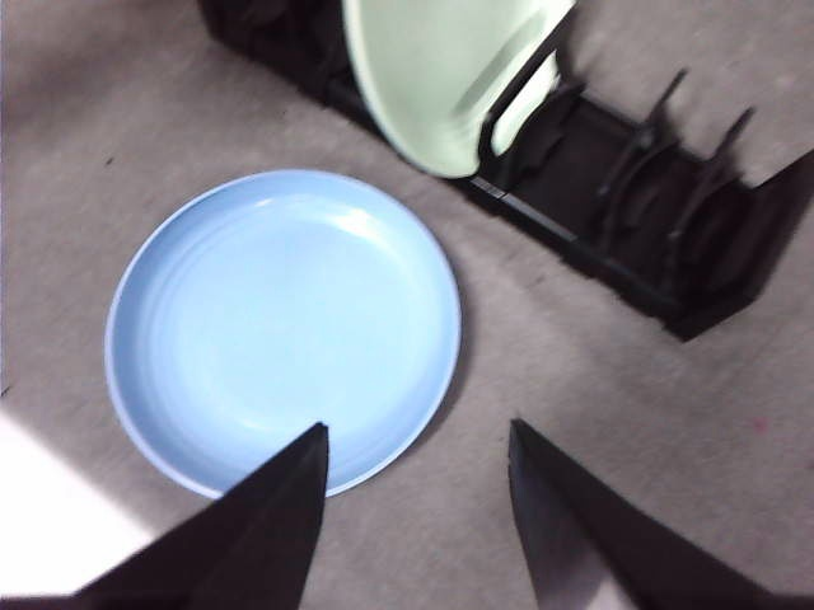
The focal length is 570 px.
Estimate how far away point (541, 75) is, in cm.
39.3
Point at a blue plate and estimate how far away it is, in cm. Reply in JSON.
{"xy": [289, 304], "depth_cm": 36.0}
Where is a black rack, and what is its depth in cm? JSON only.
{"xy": [656, 221], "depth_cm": 38.2}
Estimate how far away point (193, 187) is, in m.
0.390
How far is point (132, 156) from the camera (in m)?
0.396
